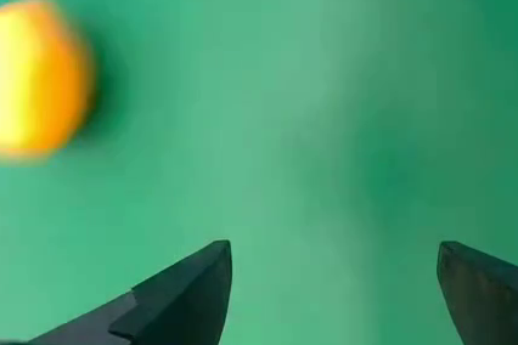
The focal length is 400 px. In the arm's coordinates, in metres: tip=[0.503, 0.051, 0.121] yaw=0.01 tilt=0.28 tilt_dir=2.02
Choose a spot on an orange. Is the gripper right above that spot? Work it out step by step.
Orange: at (20, 77)
Where the gripper would land: (347, 209)
Gap right in the picture ≈ -0.155 m
Gap up in the picture ≈ 0.069 m
Picture right, in the arm's axes = (cos(yaw), sin(yaw)) = (cos(0.01), sin(0.01)) = (1.000, 0.010)
Picture up, in the arm's axes = (-sin(yaw), cos(yaw)) = (-0.010, 1.000)
Move = gap right * picture right + gap up * picture up = -0.155 * (1.000, 0.010) + 0.069 * (-0.010, 1.000) = (-0.156, 0.067) m
Target = tip + move = (0.503, 0.051) + (-0.156, 0.067) = (0.347, 0.118) m
Length of the move = sqrt((-0.156)^2 + 0.067^2) = 0.170 m
Lined up (within 0.02 m)? 0.170 >= 0.02, so no
